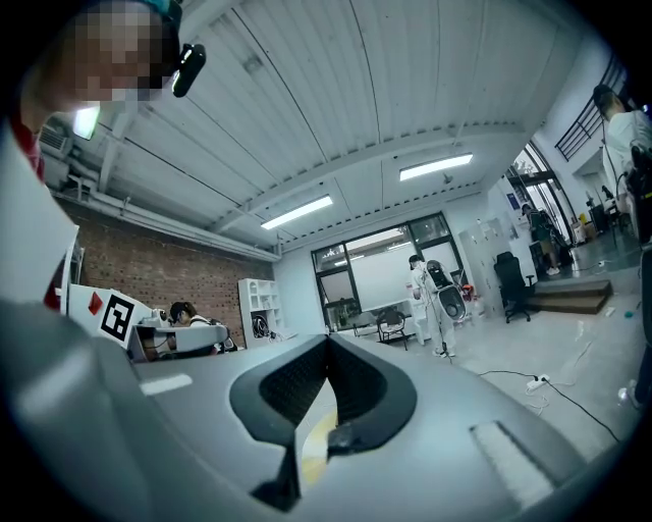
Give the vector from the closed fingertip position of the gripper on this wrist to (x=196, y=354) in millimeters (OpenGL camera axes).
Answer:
(-180, -82, -51)

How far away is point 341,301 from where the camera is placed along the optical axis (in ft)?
12.02

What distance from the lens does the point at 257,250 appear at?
10.518 feet

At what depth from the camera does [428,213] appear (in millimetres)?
3227

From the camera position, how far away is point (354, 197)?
2.72 meters

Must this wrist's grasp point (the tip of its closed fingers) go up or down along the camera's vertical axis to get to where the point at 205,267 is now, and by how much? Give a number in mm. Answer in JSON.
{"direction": "down", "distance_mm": 102}

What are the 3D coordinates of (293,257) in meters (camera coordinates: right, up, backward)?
(-0.919, 0.038, -4.072)

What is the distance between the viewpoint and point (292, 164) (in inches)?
69.03

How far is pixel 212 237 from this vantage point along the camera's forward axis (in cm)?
222.6

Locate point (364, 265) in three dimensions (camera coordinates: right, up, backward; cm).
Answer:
(86.9, -16.3, -366.2)

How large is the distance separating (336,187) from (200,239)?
95.22 inches

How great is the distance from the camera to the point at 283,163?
5.571 ft

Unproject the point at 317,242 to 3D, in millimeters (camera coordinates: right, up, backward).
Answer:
(-283, 438, -4000)

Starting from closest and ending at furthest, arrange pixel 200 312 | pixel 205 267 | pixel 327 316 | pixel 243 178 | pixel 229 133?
pixel 229 133
pixel 243 178
pixel 200 312
pixel 205 267
pixel 327 316

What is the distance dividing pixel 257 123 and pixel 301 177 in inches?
34.22

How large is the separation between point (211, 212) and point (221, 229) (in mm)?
353

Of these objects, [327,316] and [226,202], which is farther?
[327,316]

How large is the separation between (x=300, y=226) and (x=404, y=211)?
7.860ft

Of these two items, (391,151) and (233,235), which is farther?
(233,235)

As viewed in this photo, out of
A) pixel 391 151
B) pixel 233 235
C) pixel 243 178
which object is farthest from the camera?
pixel 233 235

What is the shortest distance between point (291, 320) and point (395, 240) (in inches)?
128.02

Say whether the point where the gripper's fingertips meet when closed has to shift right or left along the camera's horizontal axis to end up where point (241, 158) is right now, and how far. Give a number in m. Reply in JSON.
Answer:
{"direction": "left", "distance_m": 0.982}

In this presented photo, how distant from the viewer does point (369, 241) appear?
12.171 ft

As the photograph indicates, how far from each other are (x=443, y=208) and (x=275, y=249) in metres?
4.36

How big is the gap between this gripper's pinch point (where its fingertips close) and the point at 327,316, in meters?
3.85

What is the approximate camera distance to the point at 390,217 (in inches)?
134.62

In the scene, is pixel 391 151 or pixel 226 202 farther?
pixel 226 202
